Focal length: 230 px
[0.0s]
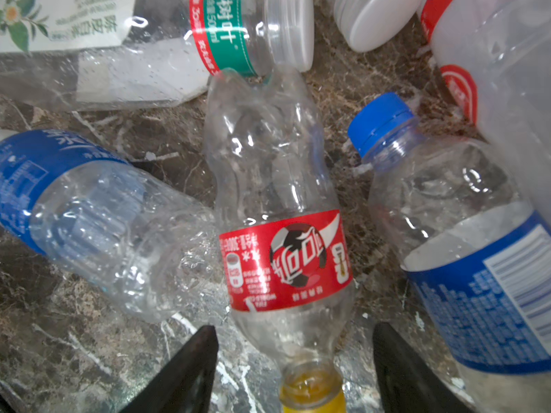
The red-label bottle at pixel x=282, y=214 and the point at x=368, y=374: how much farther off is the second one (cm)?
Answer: It's 4.3cm farther away.
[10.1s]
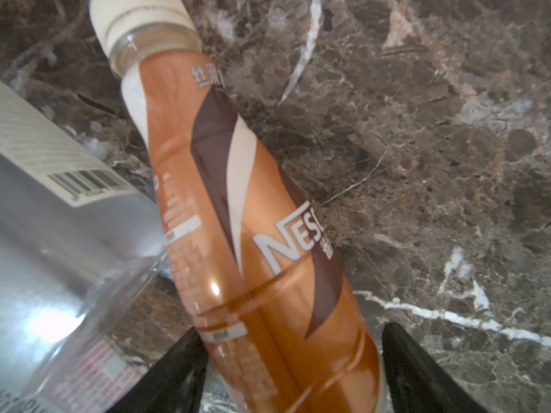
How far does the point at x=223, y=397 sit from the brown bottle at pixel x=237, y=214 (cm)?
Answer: Around 13.3cm, point to point.
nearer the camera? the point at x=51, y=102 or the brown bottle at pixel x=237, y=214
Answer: It's the brown bottle at pixel x=237, y=214.
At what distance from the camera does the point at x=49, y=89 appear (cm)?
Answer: The depth is 11.3cm.
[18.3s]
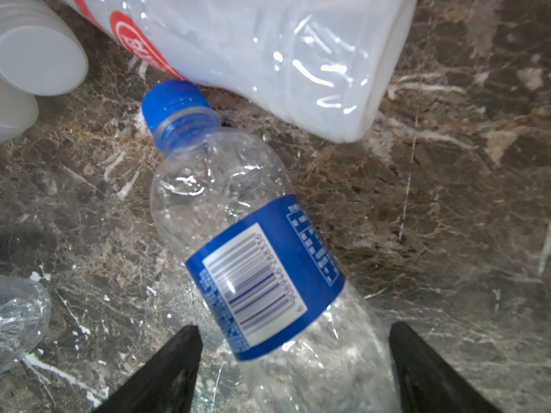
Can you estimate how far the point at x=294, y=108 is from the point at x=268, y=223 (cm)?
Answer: Looks like 3.7cm.
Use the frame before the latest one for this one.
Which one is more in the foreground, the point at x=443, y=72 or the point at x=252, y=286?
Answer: I'd say the point at x=252, y=286.
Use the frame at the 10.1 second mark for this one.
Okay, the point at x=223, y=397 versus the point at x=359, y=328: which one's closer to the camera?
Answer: the point at x=359, y=328
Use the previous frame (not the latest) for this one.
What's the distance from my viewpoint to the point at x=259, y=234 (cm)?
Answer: It's 6.6cm away.
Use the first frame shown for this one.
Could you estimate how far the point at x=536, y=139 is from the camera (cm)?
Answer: The depth is 8.1cm.
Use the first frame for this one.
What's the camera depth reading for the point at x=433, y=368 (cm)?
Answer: The camera is 12.5cm from the point at x=433, y=368.
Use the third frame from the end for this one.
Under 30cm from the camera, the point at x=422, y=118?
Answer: Yep.
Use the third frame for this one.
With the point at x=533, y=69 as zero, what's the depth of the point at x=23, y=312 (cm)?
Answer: The point at x=23, y=312 is farther by 8.7cm.
